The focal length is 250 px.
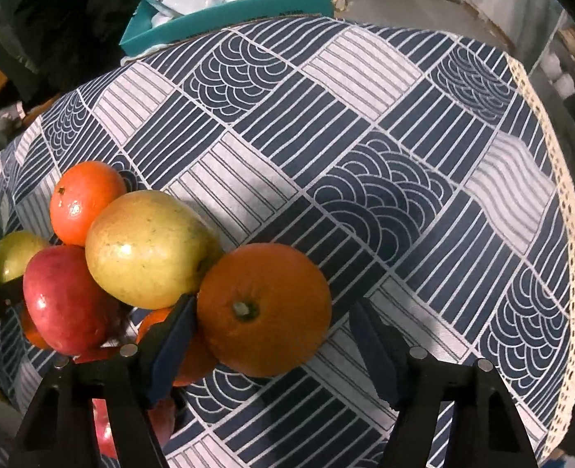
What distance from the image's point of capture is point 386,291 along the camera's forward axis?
0.441ft

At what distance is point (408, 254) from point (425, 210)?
1.17 inches

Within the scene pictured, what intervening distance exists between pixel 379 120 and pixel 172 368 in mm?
188

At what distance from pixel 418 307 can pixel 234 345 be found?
0.341 ft

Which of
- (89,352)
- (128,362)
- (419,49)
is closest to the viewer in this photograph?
(128,362)

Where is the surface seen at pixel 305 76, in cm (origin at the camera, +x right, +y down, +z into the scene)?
(1.5, -12.1, 16.8)

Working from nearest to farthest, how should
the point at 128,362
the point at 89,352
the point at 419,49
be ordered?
the point at 128,362, the point at 89,352, the point at 419,49

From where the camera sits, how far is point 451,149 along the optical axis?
5.68 inches

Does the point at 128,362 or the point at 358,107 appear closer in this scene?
the point at 128,362

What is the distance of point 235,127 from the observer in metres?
0.17

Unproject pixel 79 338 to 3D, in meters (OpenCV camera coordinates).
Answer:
(-0.117, 0.059, 0.099)

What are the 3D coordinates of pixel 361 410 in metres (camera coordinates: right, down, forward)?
(0.044, 0.102, 0.116)

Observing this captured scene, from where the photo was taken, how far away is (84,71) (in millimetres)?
388

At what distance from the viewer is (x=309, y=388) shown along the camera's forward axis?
126 millimetres

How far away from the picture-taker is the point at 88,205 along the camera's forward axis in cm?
12.4

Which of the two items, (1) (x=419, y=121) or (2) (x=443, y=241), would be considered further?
(1) (x=419, y=121)

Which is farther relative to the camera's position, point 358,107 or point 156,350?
point 358,107

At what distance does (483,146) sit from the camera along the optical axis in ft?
0.45

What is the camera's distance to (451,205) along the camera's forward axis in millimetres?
135

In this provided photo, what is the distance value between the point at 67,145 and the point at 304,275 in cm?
28.6

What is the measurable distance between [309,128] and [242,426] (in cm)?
19.7

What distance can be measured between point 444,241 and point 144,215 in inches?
6.39

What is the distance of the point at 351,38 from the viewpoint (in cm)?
16.0
